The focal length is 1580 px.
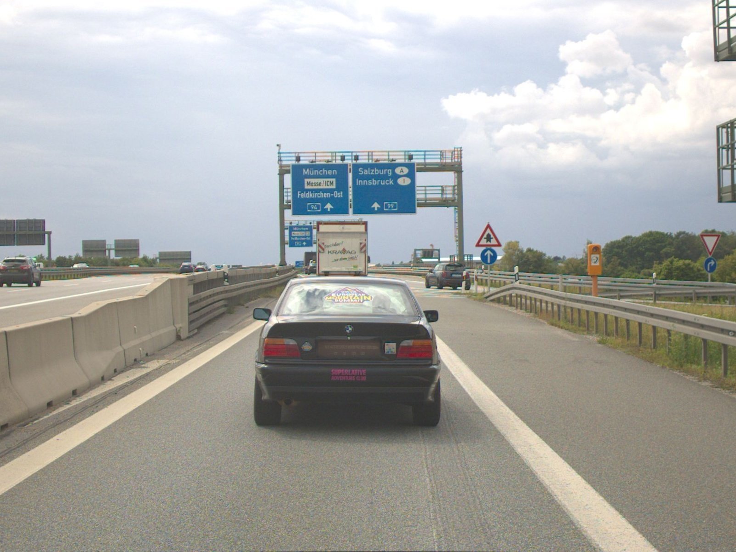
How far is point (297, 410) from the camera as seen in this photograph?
1300 centimetres

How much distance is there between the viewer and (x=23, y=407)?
46.6 feet

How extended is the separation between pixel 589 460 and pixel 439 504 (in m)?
2.54

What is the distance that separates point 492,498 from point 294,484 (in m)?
1.49

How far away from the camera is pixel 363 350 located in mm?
12824

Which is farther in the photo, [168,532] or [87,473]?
[87,473]

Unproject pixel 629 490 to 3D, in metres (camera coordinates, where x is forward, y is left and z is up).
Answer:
(10.47, -1.74, -1.42)

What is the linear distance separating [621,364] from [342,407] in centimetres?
1081

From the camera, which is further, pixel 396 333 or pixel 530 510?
pixel 396 333

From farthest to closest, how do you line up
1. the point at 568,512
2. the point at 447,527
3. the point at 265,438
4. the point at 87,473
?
the point at 265,438
the point at 87,473
the point at 568,512
the point at 447,527

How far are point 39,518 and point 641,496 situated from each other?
12.4 feet

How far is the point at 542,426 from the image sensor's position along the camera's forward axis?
14.4m

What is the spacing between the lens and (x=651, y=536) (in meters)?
8.68

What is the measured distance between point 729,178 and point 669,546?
57.3 ft

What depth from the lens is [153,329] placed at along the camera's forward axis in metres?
23.7

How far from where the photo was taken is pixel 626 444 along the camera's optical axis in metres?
13.0

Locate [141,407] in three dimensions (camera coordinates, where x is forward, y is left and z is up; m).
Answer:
(16.01, 2.30, -1.32)

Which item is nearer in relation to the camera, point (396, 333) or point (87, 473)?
point (87, 473)

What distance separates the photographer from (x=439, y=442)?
13018 millimetres

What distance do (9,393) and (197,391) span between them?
412 cm

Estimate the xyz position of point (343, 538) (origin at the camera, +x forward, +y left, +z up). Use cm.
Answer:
(856, 13, -141)

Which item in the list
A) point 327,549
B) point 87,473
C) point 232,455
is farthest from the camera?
point 232,455

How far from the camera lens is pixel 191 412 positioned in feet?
51.0
